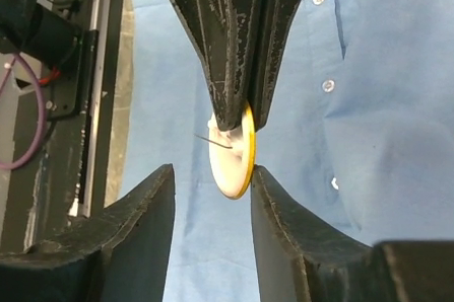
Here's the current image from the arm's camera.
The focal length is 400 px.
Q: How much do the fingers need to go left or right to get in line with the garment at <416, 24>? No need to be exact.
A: right 0.16 metres
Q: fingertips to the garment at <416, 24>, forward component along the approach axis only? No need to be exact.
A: about 0.18 metres
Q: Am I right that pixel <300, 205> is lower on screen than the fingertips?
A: yes
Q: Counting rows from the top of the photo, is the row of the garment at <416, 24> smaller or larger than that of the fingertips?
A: smaller
